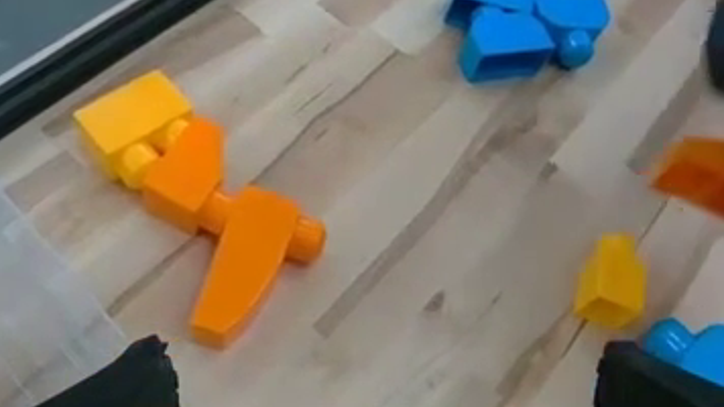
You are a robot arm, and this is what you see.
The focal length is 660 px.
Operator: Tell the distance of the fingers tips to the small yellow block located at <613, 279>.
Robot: From the end effector fingertips to the small yellow block located at <613, 279> it is 34.9 cm.
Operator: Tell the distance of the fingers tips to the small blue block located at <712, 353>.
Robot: From the end effector fingertips to the small blue block located at <712, 353> it is 37.4 cm.
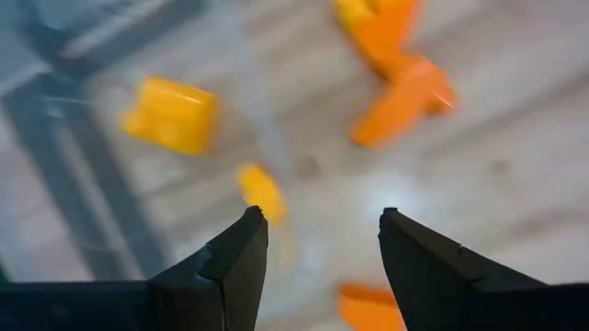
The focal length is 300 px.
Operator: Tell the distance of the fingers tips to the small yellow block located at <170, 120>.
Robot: From the end effector fingertips to the small yellow block located at <170, 120> it is 21.3 cm.
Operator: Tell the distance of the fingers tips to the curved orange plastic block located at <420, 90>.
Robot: From the end effector fingertips to the curved orange plastic block located at <420, 90> it is 20.6 cm.
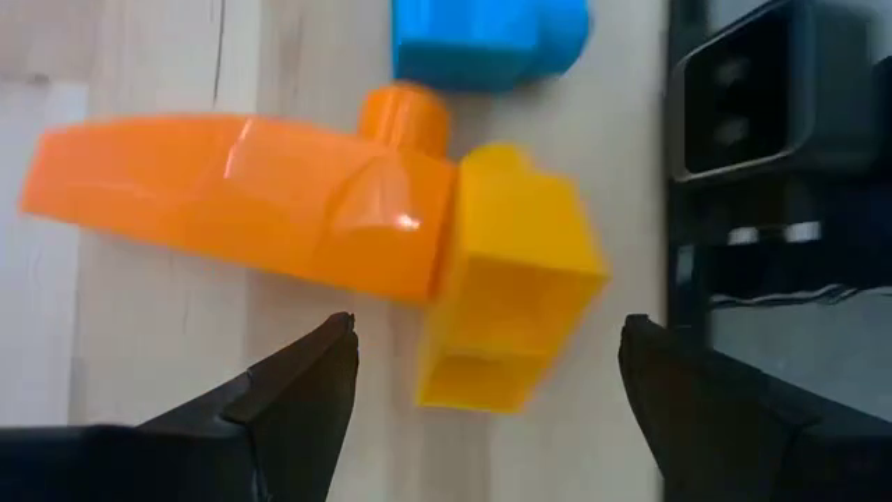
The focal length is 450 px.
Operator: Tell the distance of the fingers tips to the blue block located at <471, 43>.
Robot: From the end effector fingertips to the blue block located at <471, 43> it is 7.6 cm.
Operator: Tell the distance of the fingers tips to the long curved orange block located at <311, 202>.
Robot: From the end effector fingertips to the long curved orange block located at <311, 202> it is 5.4 cm.
